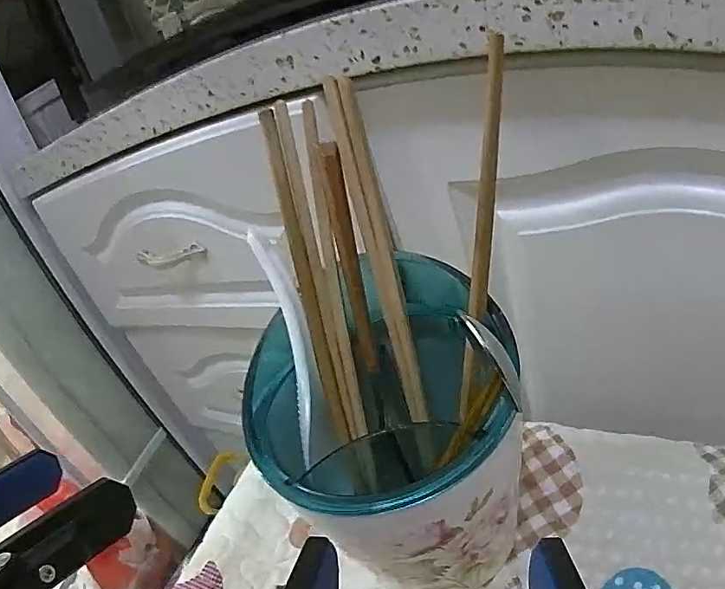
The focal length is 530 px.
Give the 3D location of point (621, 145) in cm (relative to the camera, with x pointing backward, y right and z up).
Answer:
(-27.9, 14.5, 9.4)

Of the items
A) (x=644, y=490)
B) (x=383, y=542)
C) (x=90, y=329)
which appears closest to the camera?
(x=383, y=542)

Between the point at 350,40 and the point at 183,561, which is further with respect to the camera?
the point at 183,561

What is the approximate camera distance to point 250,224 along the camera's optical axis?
43.5 centimetres

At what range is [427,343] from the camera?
259 mm

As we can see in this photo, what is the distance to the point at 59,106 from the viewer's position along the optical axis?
25.07 inches

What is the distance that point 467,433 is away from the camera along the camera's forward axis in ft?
0.622

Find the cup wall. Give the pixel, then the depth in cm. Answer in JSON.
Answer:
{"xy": [445, 540], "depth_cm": 19.5}

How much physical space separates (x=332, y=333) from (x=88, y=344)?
0.593 m

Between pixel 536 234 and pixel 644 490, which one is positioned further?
pixel 536 234

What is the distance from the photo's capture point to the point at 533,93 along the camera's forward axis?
284 mm

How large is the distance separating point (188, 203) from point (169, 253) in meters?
0.080

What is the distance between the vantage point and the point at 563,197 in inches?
12.69

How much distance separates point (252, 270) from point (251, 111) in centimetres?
15.5

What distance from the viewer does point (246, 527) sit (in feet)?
1.061

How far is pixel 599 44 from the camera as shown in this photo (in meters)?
0.232

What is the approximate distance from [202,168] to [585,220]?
0.291 meters

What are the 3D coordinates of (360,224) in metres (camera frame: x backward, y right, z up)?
(-0.247, -0.001, 0.032)
